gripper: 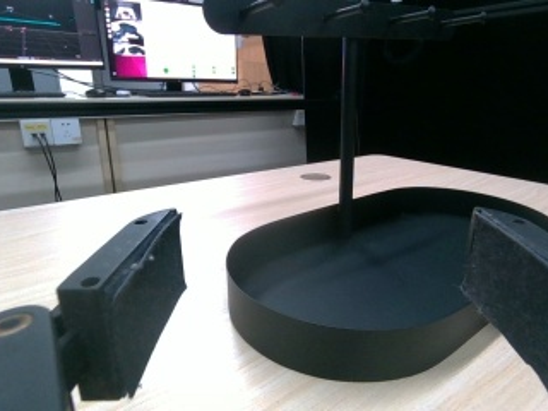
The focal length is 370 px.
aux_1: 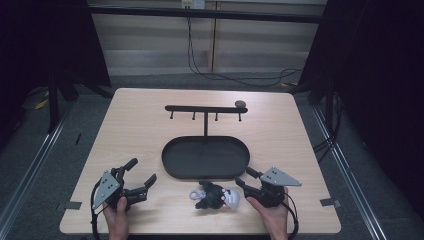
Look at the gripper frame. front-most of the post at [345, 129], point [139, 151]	the post at [345, 129]
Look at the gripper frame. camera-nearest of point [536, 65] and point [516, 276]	point [516, 276]
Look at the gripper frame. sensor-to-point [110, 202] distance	0.462 metres
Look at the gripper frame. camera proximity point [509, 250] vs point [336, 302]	point [509, 250]
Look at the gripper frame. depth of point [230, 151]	1.626 metres
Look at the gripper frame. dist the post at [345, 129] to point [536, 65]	0.823 metres
